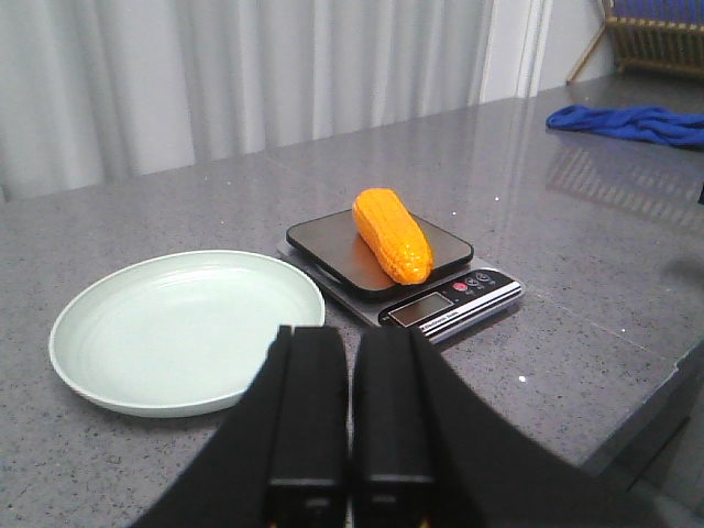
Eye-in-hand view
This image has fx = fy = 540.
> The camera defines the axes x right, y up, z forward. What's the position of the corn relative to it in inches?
(1.2, 0.5, 18.1)
